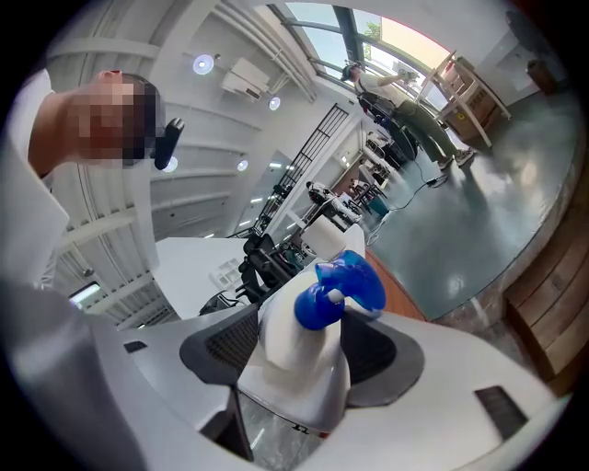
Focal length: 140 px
> Compute the norm of the vector from the surface at [223, 162] to the surface at [265, 222]. Give it in m.
about 4.11 metres
> From this vantage point, how far off is the surface at [223, 219]? Give it in m.
about 8.79 metres
> How far is the surface at [236, 213] located from the surface at [411, 256]? Give it in m.
about 9.24 metres
> In terms of depth, which comes first from the camera: the surface at [411, 256] or the surface at [328, 121]?
the surface at [411, 256]
> Which one's nearer, the surface at [259, 132] or the surface at [265, 222]?
the surface at [259, 132]
> From the camera's point of view, which is nearer: the surface at [236, 213] or the surface at [223, 162]?
the surface at [223, 162]
> How far apart, point to point, are the surface at [259, 132] and the surface at [328, 121]? Give it in m.
about 3.54 metres
